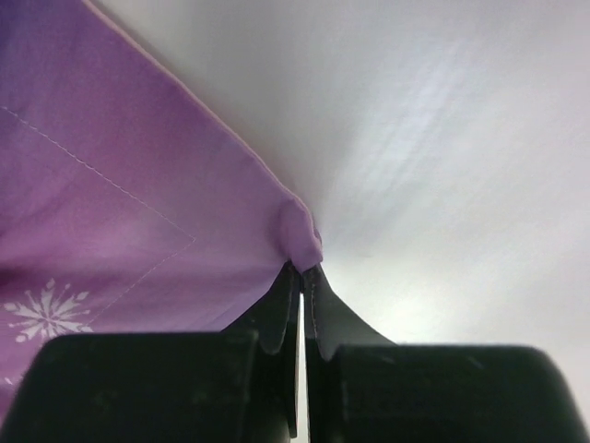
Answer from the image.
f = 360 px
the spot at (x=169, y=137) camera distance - 11.2 cm.
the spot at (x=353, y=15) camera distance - 9.2 cm.
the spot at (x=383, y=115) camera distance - 10.9 cm.
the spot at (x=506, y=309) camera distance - 17.5 cm.
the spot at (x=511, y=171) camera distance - 12.2 cm.
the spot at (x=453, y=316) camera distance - 17.8 cm.
